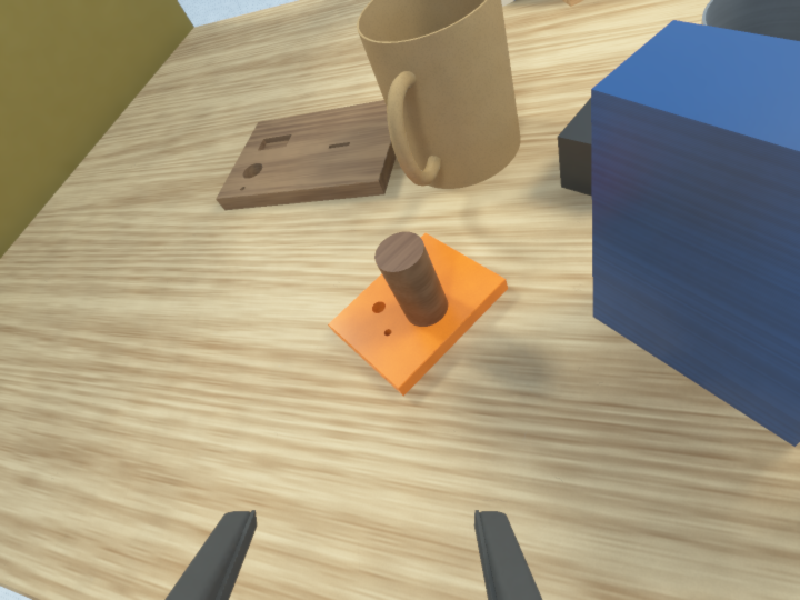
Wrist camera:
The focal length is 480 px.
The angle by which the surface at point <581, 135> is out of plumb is 89°.
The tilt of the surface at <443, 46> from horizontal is 90°.
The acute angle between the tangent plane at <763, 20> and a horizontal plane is 89°.
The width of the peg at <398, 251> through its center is 27 millimetres.
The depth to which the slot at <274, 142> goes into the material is 6 millimetres.
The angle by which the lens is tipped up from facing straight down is 40°.
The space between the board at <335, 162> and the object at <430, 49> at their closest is 13 millimetres.
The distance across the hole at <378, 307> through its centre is 9 millimetres.
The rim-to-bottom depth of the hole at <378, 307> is 7 millimetres.
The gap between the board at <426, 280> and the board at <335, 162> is 70 millimetres.
